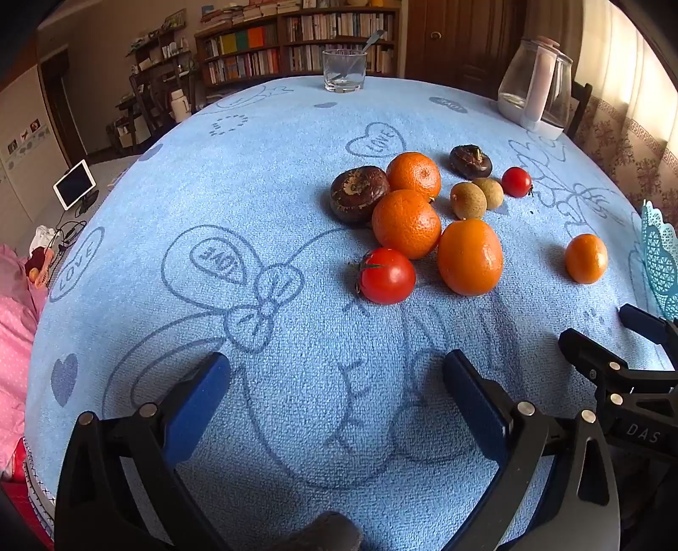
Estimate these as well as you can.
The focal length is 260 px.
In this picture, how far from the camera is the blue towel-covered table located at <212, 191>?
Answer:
Roughly 18.7 cm from the viewpoint.
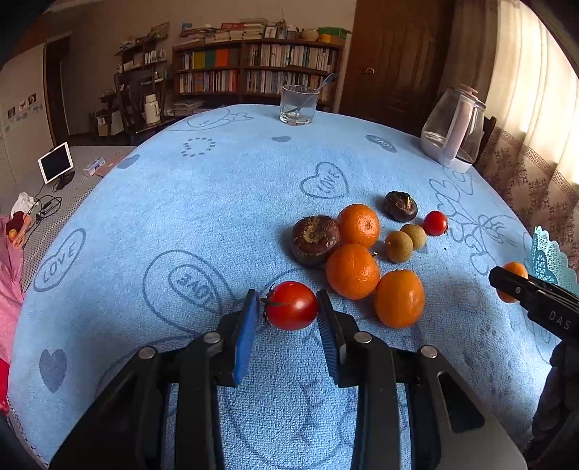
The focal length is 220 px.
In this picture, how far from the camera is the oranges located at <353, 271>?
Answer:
Roughly 13.6 cm from the viewpoint.
